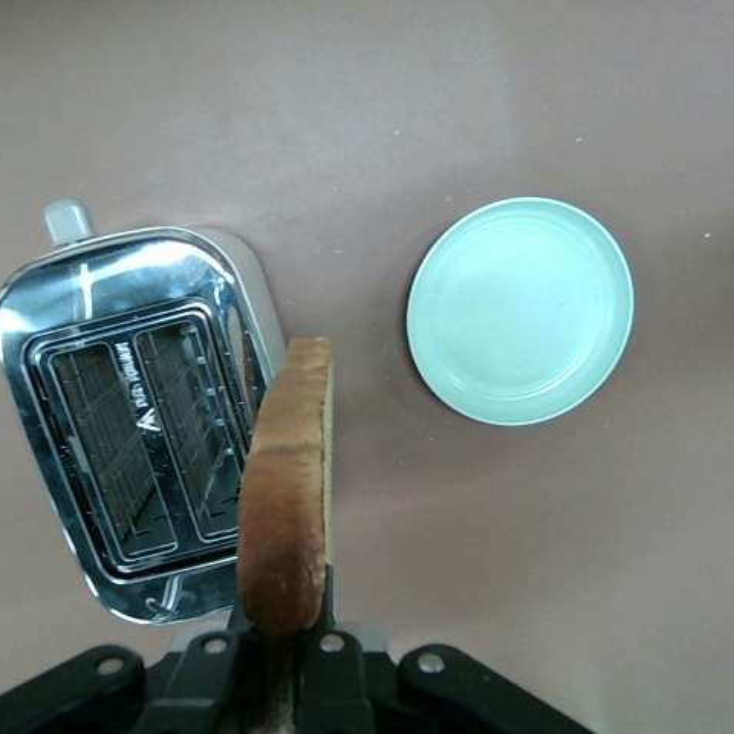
**Getting the silver toaster to the mint-green plate seen at column 522, row 294 means moving it which way on screen, right or left?**
right

**Is the mint-green plate seen at column 522, row 294 too wide for the robot's fingers, which open to 9 centimetres? Yes or no?**
yes

**Tell me: is the mint-green plate seen at column 522, row 294 closer to or farther from the camera than the silver toaster?**
farther

